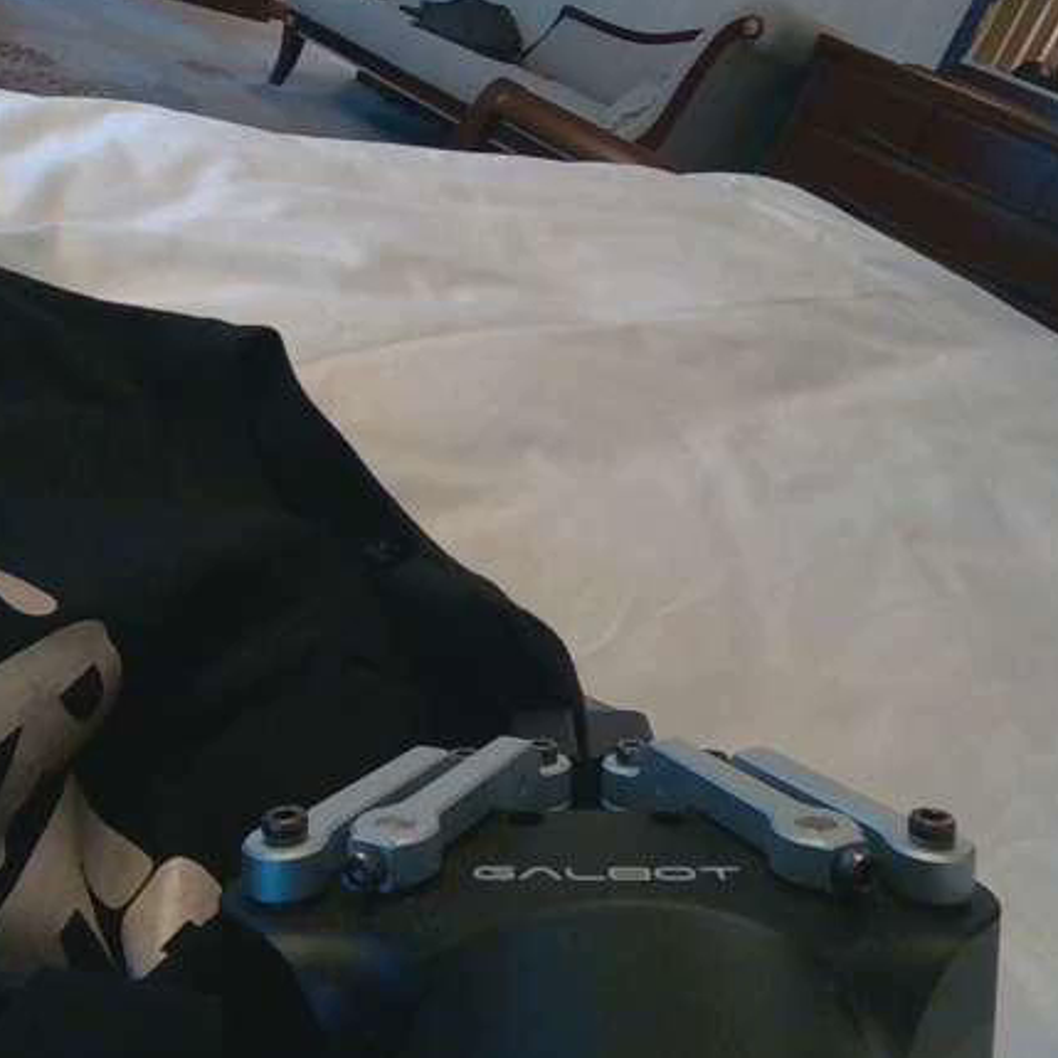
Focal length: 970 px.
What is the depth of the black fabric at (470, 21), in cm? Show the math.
Real span ≈ 39.2 cm
Edges: (424, 2), (522, 43)
Span in the image = √((522 - 424)² + (43 - 2)²) = 106 px
Distance = focal length × real span / span in the image = 970 × 39.2 / 106 = 358.7 cm
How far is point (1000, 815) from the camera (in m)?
0.341
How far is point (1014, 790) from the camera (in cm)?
35.4
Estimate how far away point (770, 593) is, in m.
0.408
